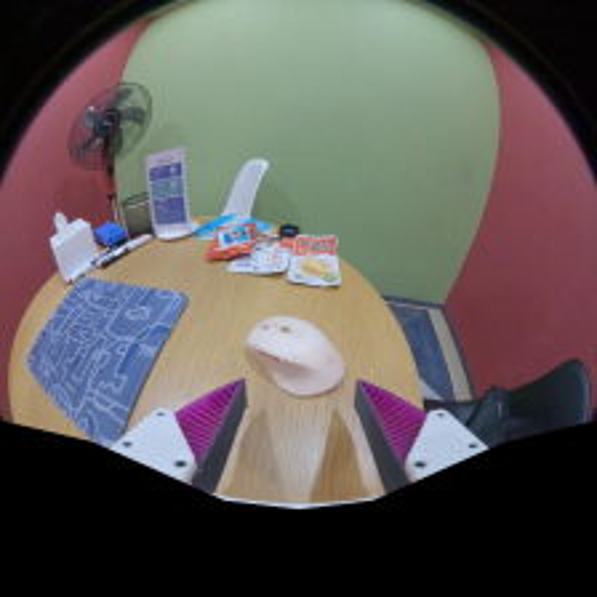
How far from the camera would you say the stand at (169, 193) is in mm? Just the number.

396

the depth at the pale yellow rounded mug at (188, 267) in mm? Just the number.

not found

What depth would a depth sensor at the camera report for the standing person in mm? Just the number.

no standing person in this image

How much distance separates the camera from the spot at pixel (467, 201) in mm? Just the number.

994

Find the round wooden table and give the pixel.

(254, 299)

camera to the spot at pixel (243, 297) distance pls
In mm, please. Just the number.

329

